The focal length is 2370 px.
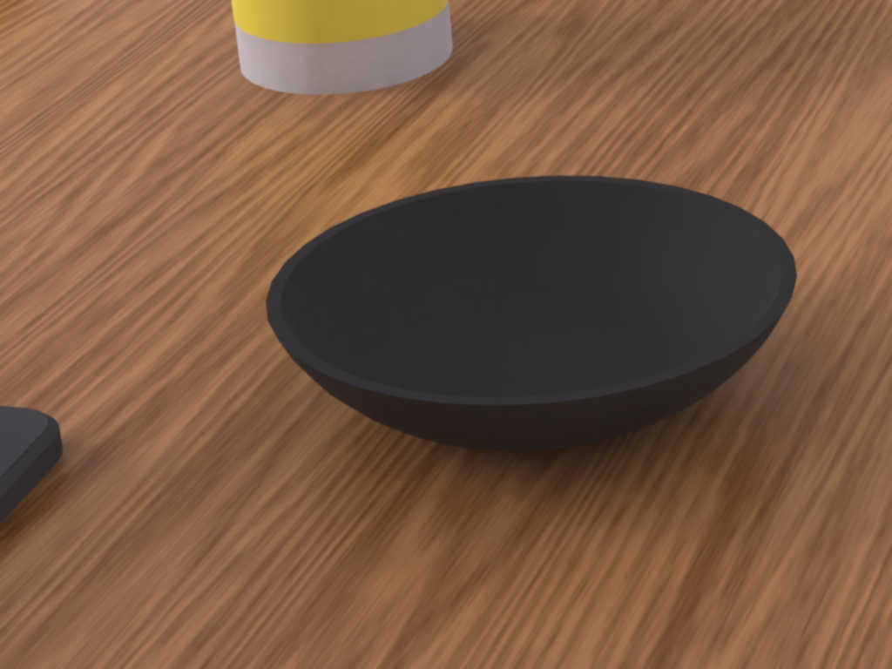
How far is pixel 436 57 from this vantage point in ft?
2.194

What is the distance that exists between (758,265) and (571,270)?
4.8 cm

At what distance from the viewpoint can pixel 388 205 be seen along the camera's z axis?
52.0 centimetres

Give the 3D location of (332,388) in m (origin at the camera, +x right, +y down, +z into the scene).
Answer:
(-0.022, 0.010, 0.453)

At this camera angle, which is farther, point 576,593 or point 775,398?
point 775,398

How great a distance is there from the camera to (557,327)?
0.508 m

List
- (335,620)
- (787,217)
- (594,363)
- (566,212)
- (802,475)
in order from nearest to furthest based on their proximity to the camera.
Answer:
1. (335,620)
2. (802,475)
3. (594,363)
4. (566,212)
5. (787,217)

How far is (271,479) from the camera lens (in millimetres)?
467

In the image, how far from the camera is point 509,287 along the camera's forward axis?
52.0 centimetres

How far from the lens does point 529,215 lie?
52.5cm

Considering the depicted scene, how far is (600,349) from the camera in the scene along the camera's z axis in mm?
496

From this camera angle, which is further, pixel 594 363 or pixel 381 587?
pixel 594 363

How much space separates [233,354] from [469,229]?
0.193 ft

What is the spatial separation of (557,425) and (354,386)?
39mm

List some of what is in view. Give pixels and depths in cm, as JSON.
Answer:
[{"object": "bowl", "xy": [532, 307], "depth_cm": 51.6}]

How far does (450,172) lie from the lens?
0.600 metres

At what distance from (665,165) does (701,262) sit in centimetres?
9.2

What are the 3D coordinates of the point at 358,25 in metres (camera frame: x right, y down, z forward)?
(-0.024, -0.085, 0.649)
